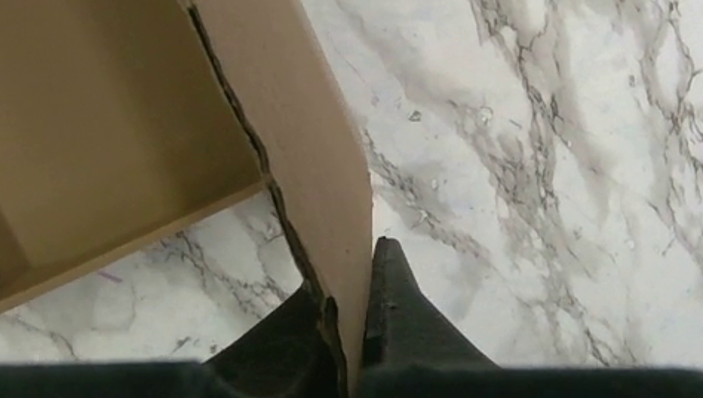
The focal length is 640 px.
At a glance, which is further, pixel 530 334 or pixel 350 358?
pixel 530 334

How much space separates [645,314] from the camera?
416 mm

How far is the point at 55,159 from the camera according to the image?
12.89 inches

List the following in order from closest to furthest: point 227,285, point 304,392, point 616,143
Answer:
point 304,392
point 227,285
point 616,143

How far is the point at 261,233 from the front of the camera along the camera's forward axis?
0.356 meters

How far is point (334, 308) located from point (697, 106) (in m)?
0.410

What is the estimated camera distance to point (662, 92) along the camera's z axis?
16.21 inches

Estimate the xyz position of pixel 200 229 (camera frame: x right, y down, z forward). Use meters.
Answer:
(-0.079, 0.016, 0.349)

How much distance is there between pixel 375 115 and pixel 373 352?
0.293 m

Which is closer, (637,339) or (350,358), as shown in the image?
(350,358)

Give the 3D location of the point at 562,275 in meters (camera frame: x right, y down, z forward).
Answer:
(0.134, 0.048, 0.400)

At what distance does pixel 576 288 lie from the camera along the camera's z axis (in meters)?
0.403

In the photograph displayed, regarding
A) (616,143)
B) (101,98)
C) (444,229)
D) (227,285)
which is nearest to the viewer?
(101,98)

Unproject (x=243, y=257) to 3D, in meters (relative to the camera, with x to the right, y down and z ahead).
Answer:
(-0.057, 0.031, 0.355)

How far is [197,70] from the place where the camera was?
336 millimetres

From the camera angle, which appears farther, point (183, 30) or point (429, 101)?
point (429, 101)

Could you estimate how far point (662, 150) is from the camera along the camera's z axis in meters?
0.414

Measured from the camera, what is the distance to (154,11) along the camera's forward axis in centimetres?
32.9

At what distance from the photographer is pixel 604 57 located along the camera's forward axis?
40.1cm

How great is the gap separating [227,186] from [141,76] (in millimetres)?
71

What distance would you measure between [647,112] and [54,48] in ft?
1.156

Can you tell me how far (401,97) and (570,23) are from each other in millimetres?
123

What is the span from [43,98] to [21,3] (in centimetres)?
4.7
